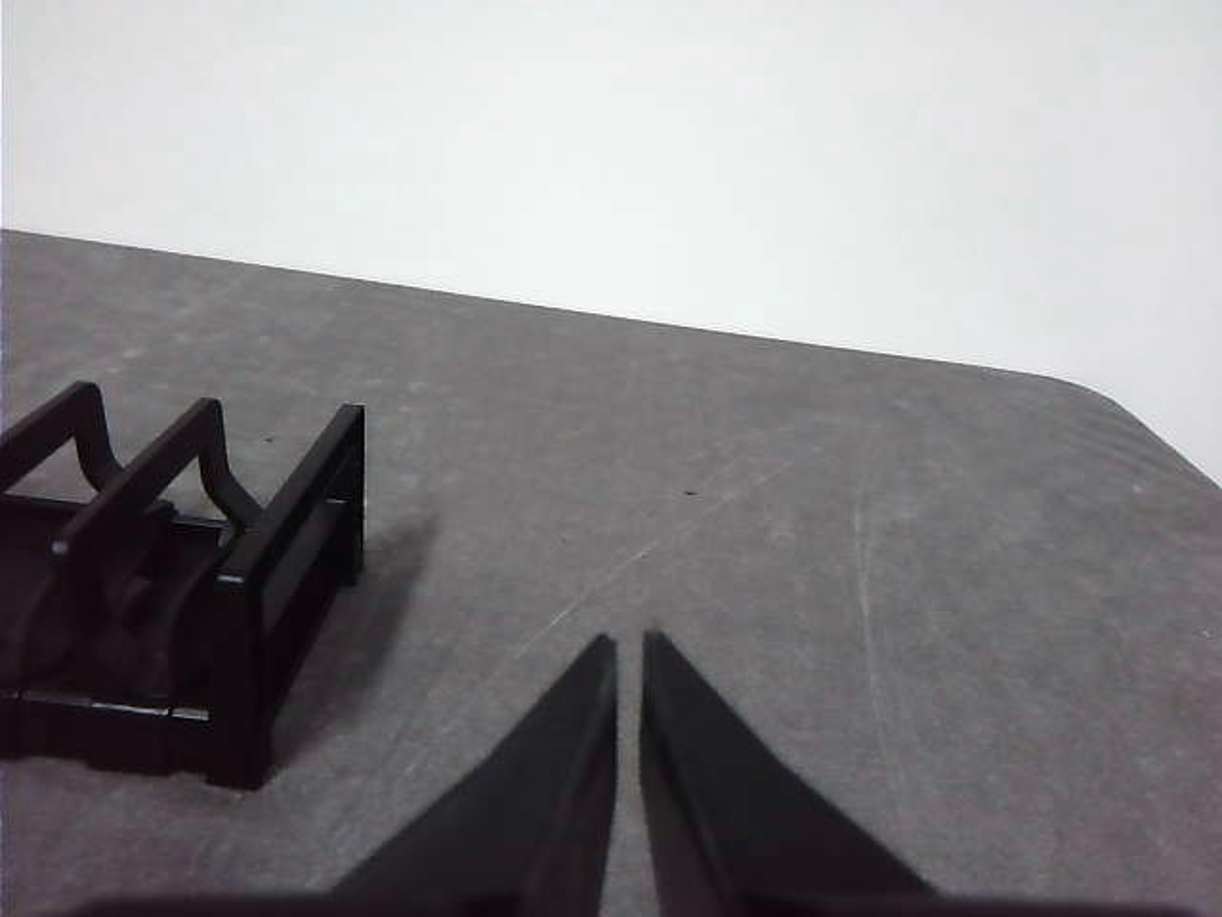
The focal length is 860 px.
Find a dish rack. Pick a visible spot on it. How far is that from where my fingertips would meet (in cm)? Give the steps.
Where the fingertips would meet: pixel (633, 662), depth ≈ 12.3 cm
Dish rack: pixel (249, 593), depth ≈ 23.5 cm
Ahead = object depth - fingertip depth = 23.5 - 12.3 = 11.2 cm
Right of the fingertips ≈ -10.4 cm
Down from the fingertips ≈ 0.8 cm
Straight-line distance = √(ahead² + right² + down²) = √(11.2² + (-10.4)² + 0.8²) = 15.3 cm
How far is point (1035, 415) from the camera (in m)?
0.671
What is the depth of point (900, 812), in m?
0.295
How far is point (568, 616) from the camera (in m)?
0.362
